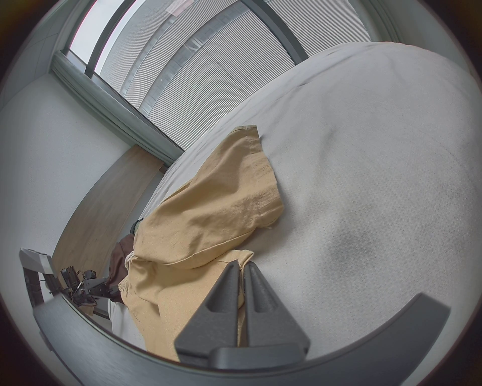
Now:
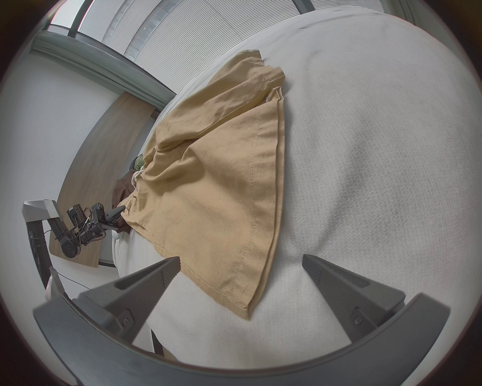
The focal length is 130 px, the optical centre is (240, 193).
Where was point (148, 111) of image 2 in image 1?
[157, 166]
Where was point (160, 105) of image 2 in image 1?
[169, 161]
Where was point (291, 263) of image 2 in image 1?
out of view
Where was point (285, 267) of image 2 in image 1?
out of view
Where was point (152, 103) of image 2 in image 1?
[161, 158]
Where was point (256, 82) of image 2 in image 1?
[240, 212]
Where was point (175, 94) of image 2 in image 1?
[182, 151]
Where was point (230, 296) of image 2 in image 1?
out of view
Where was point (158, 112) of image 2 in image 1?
[166, 167]
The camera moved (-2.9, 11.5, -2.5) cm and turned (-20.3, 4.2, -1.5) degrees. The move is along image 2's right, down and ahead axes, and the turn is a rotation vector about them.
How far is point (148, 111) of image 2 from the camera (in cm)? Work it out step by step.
Match in image 1: (157, 166)
Lens distortion: too large to triangulate
Estimated depth ≈ 100.5 cm
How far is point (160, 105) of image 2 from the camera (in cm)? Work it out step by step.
Match in image 1: (169, 161)
Lens distortion: too large to triangulate
Estimated depth ≈ 105.2 cm
